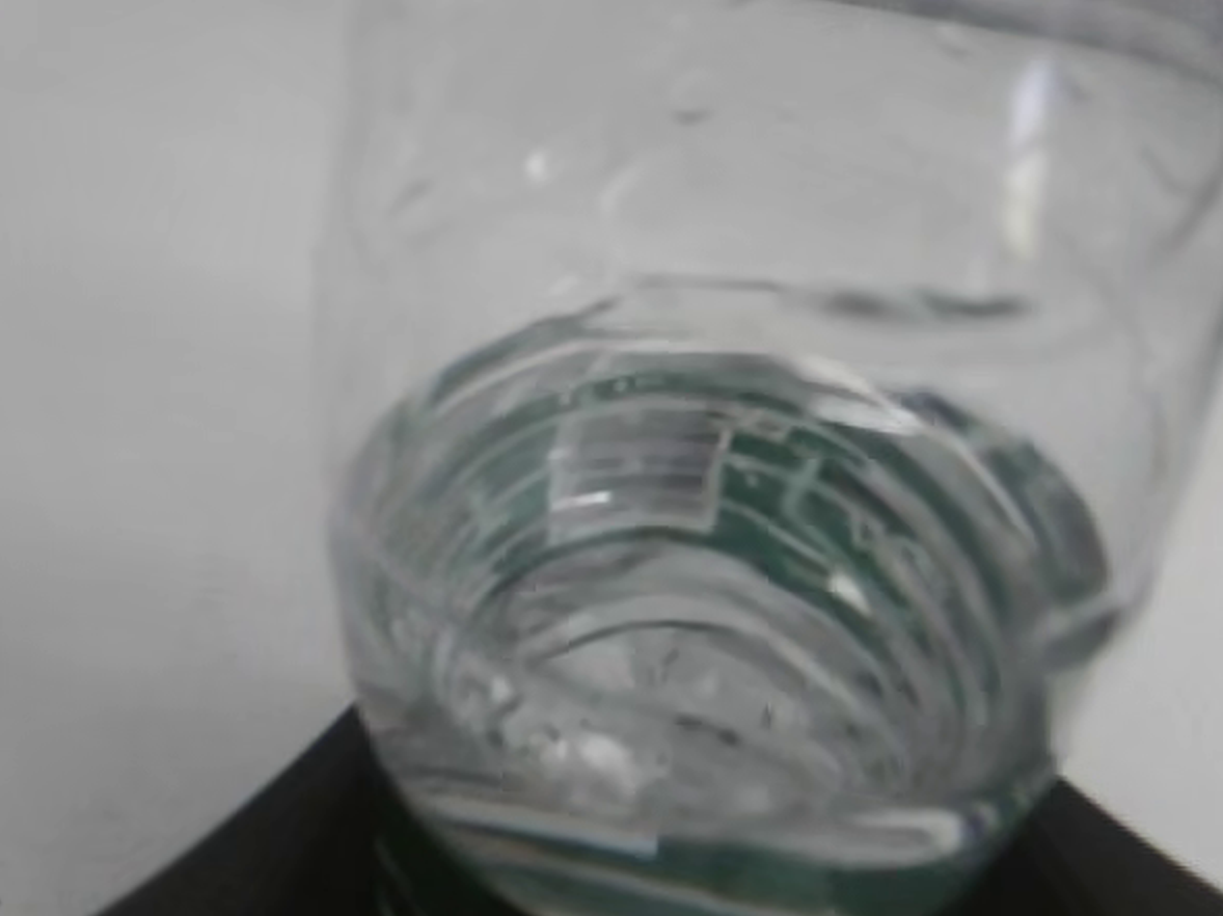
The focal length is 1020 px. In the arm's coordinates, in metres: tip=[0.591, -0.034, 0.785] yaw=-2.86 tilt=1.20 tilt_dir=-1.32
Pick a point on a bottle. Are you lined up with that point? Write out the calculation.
Bottle: at (761, 553)
Spot straight below the gripper: (630, 914)
Gap right in the picture ≈ 0.023 m
Gap up in the picture ≈ 0.065 m
Picture right, in the arm's axes = (cos(yaw), sin(yaw)) = (cos(-2.86), sin(-2.86)) = (-0.961, -0.278)
Picture up, in the arm's axes = (-sin(yaw), cos(yaw)) = (0.278, -0.961)
Move = gap right · picture right + gap up · picture up = 0.023 · (-0.961, -0.278) + 0.065 · (0.278, -0.961) = (-0.004, -0.069) m
Goal = tip + move = (0.591, -0.034) + (-0.004, -0.069) = (0.587, -0.103) m
Length of the move = √((-0.004)² + (-0.069)²) = 0.069 m
Lined up (within 0.02 m)? 0.069 ≥ 0.02, so no
